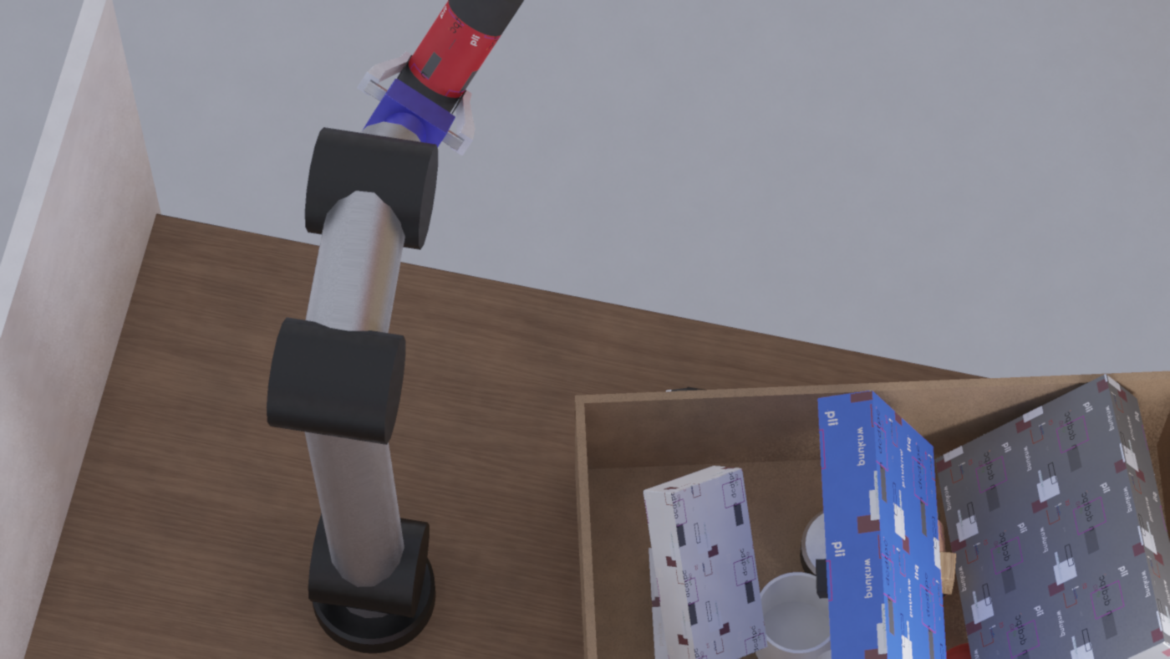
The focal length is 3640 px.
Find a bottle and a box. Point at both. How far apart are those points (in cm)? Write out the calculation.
Bottle: at (457, 48), depth ≈ 341.9 cm
Box: at (705, 565), depth ≈ 345.0 cm
Gap across the image ≈ 54.2 cm
Depth gap = 345.0 − 341.9 = 3.1 cm
Straight-line distance = √(gap across the image² + depth gap²) = √(54.2² + 3.1²) = 54.3 cm
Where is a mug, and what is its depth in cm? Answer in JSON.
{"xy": [794, 618], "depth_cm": 359.8}
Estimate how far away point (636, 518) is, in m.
3.658
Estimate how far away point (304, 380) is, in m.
3.056
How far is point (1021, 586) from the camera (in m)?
3.476
